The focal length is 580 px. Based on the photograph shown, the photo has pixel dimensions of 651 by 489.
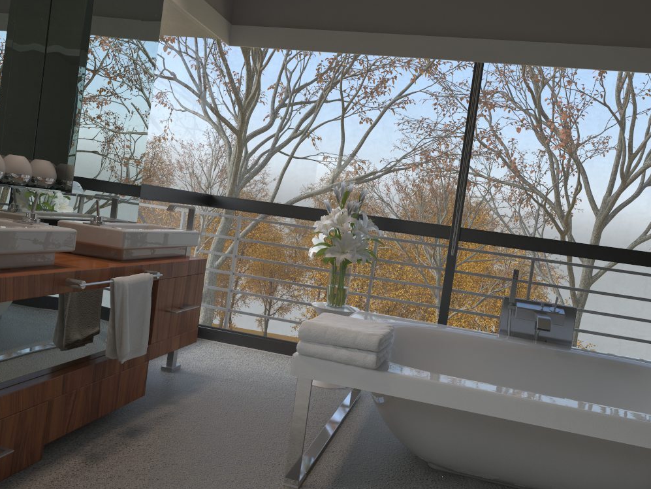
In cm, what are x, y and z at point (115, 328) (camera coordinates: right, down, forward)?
(-85, 34, 235)

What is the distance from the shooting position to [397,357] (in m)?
3.08

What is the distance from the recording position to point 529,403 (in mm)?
1993

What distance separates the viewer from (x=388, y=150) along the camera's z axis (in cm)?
602

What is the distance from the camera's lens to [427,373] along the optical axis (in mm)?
2165

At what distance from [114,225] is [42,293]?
3.24 feet

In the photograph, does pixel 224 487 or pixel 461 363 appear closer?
pixel 224 487

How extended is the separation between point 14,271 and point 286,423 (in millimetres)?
1468

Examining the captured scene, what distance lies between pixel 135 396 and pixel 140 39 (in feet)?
6.20

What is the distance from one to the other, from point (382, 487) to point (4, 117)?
2296 millimetres

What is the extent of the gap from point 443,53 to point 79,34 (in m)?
2.28

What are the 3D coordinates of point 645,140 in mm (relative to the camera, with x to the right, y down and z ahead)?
(7818, -2529, 14110)

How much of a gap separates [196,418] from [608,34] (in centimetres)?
334

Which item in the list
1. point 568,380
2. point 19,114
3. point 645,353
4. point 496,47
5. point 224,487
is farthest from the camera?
point 645,353

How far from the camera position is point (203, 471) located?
2.24 meters

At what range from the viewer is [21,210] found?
8.22 ft

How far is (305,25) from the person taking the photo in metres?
4.11

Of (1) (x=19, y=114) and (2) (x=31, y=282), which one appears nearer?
(2) (x=31, y=282)

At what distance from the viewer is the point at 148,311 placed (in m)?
2.57

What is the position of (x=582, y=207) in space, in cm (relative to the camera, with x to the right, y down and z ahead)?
(236, -34, 532)

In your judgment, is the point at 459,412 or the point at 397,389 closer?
the point at 397,389

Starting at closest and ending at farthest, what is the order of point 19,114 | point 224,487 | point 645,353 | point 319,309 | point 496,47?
point 224,487, point 19,114, point 319,309, point 496,47, point 645,353

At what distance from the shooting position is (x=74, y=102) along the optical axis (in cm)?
276
